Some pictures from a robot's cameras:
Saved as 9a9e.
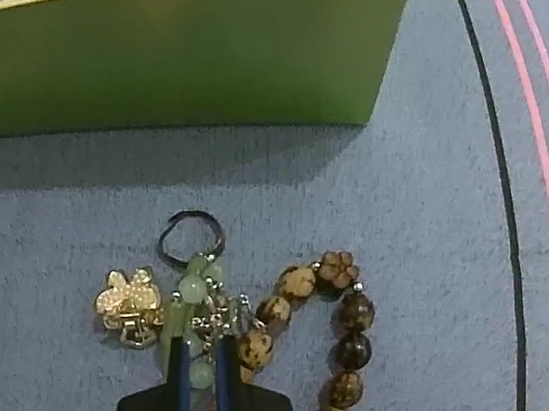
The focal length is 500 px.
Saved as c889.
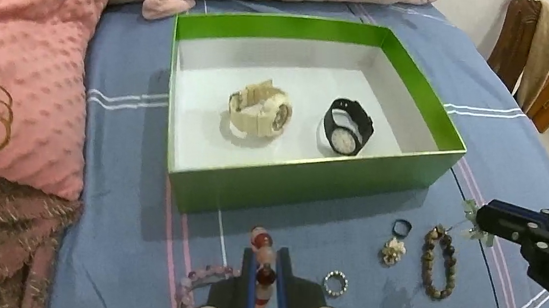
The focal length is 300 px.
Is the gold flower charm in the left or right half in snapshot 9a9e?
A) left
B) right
A
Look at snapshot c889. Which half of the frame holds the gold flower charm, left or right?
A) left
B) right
B
